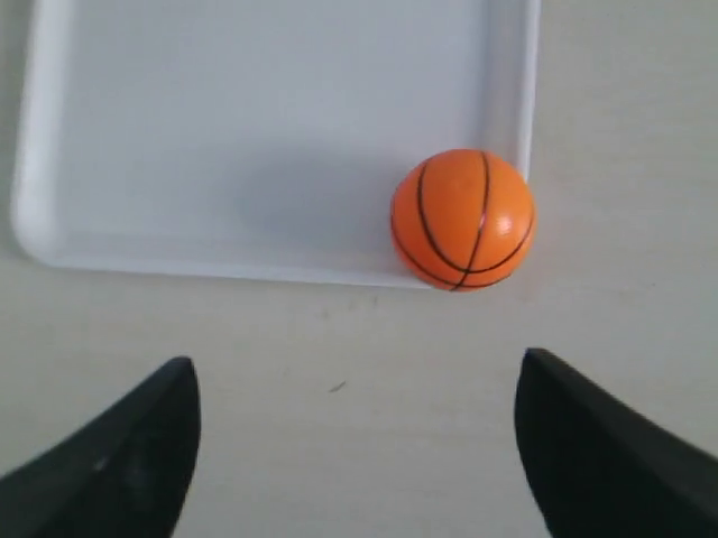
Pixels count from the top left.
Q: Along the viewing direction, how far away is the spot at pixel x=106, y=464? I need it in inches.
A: It's roughly 3.0 in from the lens.
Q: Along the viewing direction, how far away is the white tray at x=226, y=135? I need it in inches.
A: It's roughly 11.4 in from the lens.
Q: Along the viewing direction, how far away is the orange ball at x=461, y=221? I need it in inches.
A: It's roughly 8.2 in from the lens.
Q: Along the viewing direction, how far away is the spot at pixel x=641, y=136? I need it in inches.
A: It's roughly 10.1 in from the lens.
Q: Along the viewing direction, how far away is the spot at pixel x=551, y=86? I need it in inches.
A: It's roughly 10.4 in from the lens.
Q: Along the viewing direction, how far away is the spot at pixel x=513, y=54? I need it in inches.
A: It's roughly 10.5 in from the lens.
